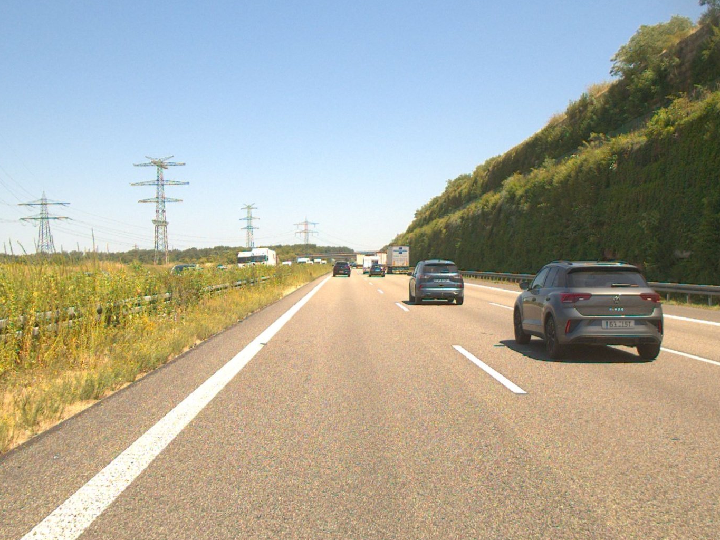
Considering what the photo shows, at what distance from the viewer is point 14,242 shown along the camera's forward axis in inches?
430

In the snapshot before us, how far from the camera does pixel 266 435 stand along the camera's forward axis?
25.2 feet

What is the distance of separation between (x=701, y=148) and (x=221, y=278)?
25.0 meters

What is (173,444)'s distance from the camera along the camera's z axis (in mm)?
7265

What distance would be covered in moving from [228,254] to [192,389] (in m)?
18.8

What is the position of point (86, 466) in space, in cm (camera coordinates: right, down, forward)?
(-206, 142, 645)

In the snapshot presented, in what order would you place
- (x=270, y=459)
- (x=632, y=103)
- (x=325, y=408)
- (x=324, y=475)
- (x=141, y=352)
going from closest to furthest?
(x=324, y=475) < (x=270, y=459) < (x=325, y=408) < (x=141, y=352) < (x=632, y=103)

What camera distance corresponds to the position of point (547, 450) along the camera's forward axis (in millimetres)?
7059

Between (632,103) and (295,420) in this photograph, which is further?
(632,103)

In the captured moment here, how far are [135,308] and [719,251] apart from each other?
2829 centimetres

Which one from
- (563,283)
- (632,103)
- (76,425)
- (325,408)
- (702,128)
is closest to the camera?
(76,425)

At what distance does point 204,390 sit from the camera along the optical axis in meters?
10.3

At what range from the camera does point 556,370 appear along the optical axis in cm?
1234

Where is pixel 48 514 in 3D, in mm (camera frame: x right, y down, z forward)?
(-1936, 1454, 5321)

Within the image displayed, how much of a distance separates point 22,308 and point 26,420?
364 centimetres

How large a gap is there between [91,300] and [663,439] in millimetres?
8226

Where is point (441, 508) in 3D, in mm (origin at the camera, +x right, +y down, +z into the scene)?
(506, 1415, 5332)

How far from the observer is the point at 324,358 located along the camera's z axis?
13.8 meters

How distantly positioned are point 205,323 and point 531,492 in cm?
1306

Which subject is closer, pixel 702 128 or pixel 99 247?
pixel 99 247

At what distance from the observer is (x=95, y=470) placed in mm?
6301

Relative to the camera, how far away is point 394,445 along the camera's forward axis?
7126 mm

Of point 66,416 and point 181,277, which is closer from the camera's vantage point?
point 66,416
